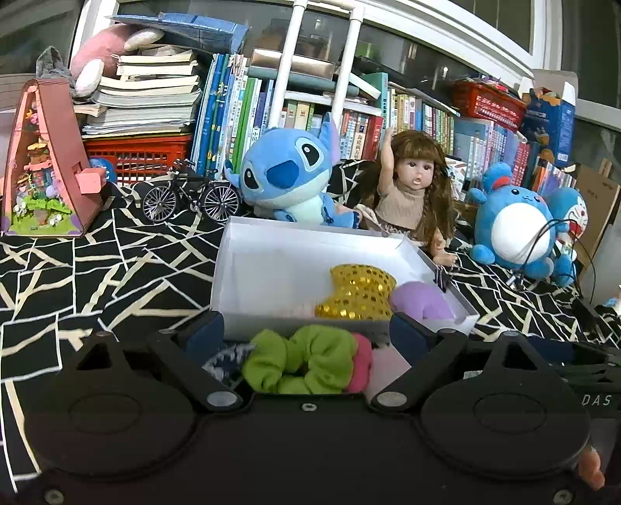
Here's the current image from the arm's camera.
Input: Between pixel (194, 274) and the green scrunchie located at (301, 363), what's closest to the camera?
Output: the green scrunchie located at (301, 363)
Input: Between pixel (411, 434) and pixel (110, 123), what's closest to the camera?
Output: pixel (411, 434)
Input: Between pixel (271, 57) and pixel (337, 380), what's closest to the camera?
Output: pixel (337, 380)
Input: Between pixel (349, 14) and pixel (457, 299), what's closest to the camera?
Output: pixel (457, 299)
